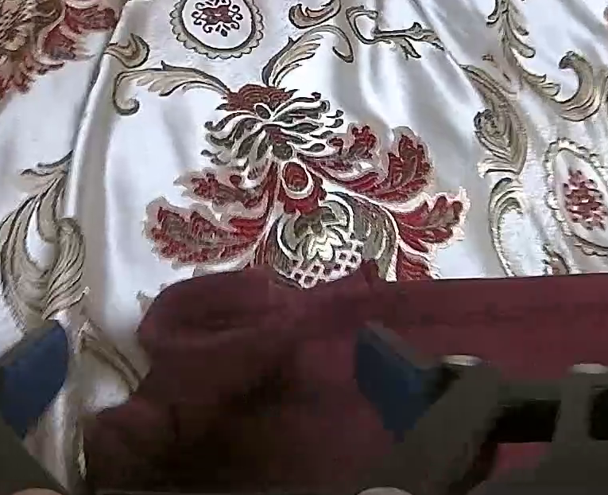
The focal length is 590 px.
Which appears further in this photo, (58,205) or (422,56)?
(422,56)

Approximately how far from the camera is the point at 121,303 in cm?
23.4

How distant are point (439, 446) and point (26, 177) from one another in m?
0.242

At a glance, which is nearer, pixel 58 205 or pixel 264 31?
pixel 58 205

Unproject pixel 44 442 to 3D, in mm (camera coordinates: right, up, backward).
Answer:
(-84, -67, -178)

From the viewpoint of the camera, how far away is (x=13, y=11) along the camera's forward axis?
30.6 cm

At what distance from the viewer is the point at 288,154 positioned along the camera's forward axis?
293 millimetres

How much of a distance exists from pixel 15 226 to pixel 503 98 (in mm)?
291

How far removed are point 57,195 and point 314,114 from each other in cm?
14.0

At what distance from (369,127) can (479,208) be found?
7.4cm

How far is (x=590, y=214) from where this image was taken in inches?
13.61

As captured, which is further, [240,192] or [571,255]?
[571,255]

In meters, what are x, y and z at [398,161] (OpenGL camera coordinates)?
(0.049, 0.043, -0.302)

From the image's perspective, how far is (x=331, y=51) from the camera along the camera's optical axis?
1.172 ft

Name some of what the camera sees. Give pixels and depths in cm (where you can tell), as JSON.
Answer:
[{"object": "floral bedspread", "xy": [284, 85], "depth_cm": 33.5}, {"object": "maroon knitted garment", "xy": [523, 341]}]

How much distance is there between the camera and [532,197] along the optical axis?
33.3 cm

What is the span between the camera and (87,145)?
0.890ft

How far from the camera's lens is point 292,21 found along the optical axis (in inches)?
14.89
